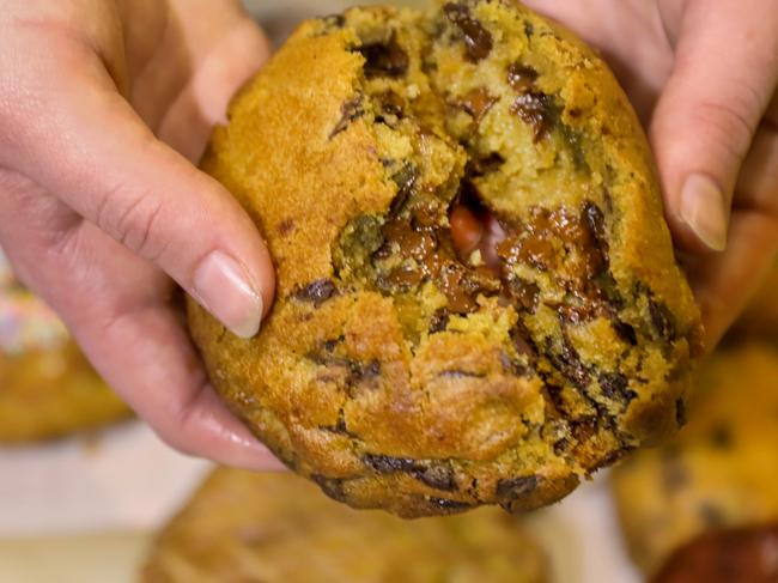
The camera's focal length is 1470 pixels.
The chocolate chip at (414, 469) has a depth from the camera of 25 centimeters.
